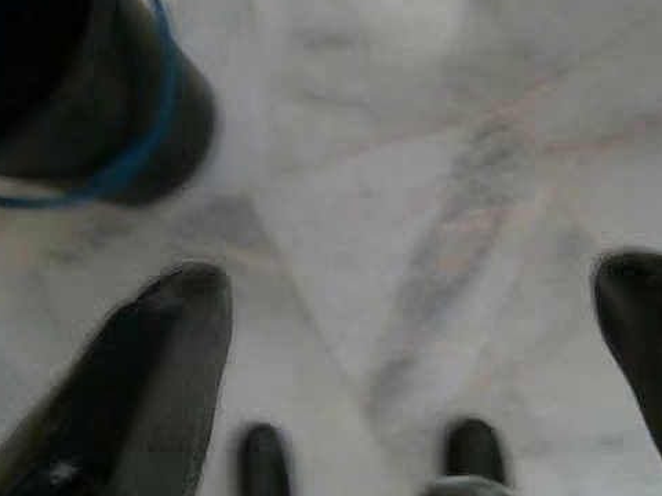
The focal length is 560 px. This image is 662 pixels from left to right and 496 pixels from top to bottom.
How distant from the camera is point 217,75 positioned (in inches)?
30.26

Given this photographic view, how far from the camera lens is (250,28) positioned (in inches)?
30.26

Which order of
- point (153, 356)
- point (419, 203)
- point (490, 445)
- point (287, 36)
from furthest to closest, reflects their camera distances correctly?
point (287, 36) → point (419, 203) → point (490, 445) → point (153, 356)

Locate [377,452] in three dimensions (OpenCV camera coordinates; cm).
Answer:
(5.2, 23.1, 62.8)

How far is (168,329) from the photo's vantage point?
7.3 cm

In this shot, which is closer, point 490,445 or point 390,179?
point 490,445

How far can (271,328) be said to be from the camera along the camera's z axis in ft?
2.25

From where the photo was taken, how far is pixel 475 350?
62.0 cm

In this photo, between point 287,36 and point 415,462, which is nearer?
point 415,462

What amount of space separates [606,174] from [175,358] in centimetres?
64.8

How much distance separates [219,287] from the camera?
9.7 centimetres

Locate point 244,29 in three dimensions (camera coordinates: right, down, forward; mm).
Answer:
(-117, -296, 771)

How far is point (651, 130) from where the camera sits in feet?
2.03

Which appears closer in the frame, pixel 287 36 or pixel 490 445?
pixel 490 445

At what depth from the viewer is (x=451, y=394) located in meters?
0.62

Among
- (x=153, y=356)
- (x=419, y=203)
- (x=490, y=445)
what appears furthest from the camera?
(x=419, y=203)

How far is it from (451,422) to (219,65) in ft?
1.79

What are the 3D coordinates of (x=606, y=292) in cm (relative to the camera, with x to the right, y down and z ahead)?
(4.9, 0.8, 9.7)

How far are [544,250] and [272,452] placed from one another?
1.259 feet

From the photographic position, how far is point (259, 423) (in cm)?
66.6

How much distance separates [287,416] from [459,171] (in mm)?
353

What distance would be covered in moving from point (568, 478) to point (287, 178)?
46.8cm

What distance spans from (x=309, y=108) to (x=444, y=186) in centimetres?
20.4
